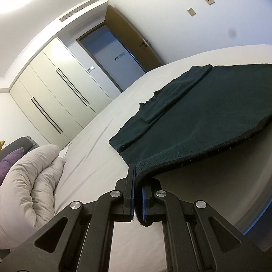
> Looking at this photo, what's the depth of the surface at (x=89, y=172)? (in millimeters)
The surface at (x=89, y=172) sits about 485 mm away.
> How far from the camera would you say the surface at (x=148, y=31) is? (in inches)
Around 74.6 in.
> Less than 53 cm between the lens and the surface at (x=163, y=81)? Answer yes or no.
no
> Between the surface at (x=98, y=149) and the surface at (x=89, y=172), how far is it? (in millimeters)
It comes to 156 mm.
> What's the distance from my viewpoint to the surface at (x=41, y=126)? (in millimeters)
Looks like 2250 mm.
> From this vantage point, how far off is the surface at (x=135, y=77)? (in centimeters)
Looks like 367.2 cm.
